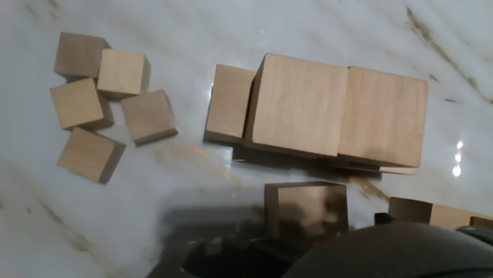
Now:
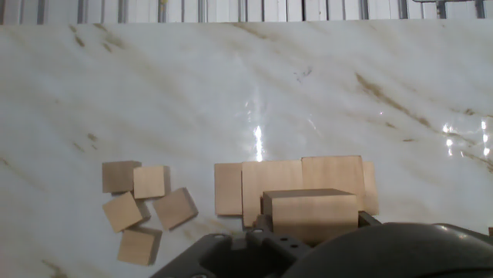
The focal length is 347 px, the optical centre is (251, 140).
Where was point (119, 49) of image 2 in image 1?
out of view
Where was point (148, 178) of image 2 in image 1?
[121, 67]
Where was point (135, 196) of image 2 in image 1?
[99, 86]
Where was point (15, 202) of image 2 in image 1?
out of view
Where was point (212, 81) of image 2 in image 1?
out of view
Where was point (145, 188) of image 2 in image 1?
[114, 79]
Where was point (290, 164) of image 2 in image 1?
[332, 71]
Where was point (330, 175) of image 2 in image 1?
[382, 99]
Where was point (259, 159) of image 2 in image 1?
hidden
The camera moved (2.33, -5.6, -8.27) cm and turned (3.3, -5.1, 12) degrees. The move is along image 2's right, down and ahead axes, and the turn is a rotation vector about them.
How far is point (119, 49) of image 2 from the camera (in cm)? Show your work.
Same point in image 1: out of view, so can't triangulate
Depth ≈ 38.5 cm
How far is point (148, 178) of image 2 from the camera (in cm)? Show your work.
Same point in image 1: (121, 67)
Lens distortion: small
With the camera's turn undone = (121, 67) rotated by (-3.3, 5.1, -12) degrees = (146, 114)
Disparity in y = 114 - 178 = -64 px
Pixels from centre = 114 - 140 = -26 px
Depth = (focal length · move down - pixels from centre · move ahead) / disparity = (347 · (-5.6) - (-26) · (-8.27)) / (-64) = (-1943.2 - 215.02) / (-64) = -2158.22 / (-64) = 33.7 cm
